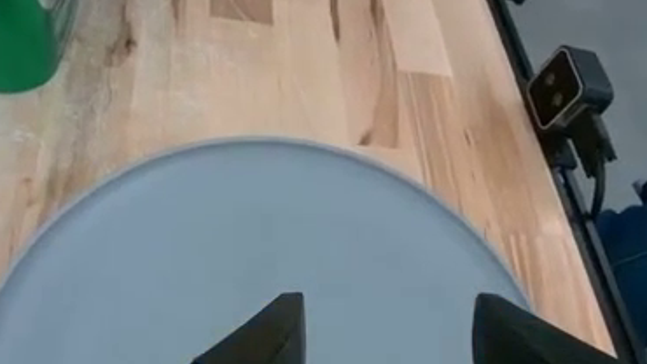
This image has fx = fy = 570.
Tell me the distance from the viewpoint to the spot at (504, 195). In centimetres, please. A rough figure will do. 39 cm
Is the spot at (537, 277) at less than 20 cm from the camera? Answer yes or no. no
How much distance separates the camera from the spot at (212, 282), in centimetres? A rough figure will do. 29 cm
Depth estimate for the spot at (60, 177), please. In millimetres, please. 307 mm
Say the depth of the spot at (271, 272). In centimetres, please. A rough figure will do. 30 cm
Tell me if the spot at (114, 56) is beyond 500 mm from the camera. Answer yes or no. no
